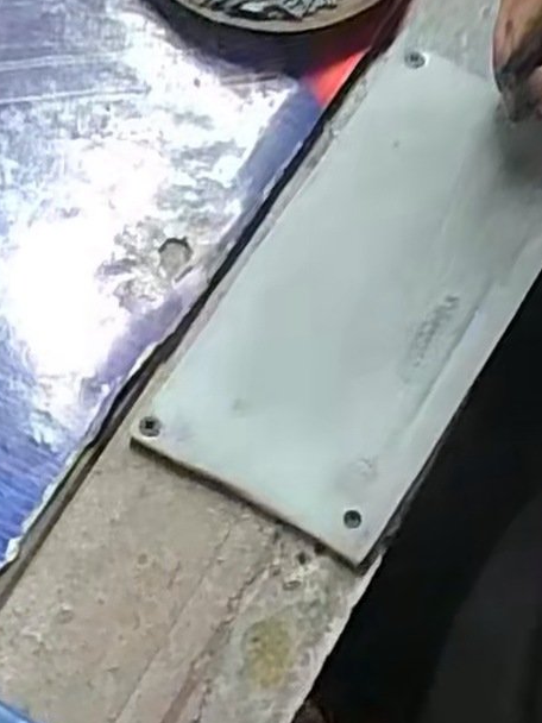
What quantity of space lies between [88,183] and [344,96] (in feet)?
0.362

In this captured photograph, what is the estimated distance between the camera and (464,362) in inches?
13.59

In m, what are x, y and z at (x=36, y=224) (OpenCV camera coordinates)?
(-0.090, -0.052, 0.351)

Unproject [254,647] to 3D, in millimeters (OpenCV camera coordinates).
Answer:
(-5, 97, 306)

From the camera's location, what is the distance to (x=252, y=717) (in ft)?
0.973

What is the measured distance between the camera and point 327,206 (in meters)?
0.367

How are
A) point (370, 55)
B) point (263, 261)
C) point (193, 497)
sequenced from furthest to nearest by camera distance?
point (370, 55) → point (263, 261) → point (193, 497)

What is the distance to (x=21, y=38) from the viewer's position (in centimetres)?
38.4

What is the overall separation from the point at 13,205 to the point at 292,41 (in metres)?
0.130

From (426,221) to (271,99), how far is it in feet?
0.260

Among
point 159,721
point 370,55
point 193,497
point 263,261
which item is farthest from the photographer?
point 370,55

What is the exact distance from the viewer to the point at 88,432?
1.047ft

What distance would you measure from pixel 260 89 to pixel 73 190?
3.46 inches

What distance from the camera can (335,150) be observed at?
1.240 feet

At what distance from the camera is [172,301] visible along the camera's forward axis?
345mm

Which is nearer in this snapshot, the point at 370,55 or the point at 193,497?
the point at 193,497

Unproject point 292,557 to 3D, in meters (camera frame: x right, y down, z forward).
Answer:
(0.007, 0.068, 0.319)

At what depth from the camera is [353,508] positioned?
31.9cm

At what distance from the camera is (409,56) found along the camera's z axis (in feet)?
1.304

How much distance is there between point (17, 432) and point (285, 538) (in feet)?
0.335

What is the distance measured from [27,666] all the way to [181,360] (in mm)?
119

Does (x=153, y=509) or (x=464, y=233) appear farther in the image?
(x=464, y=233)

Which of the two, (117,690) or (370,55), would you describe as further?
(370,55)
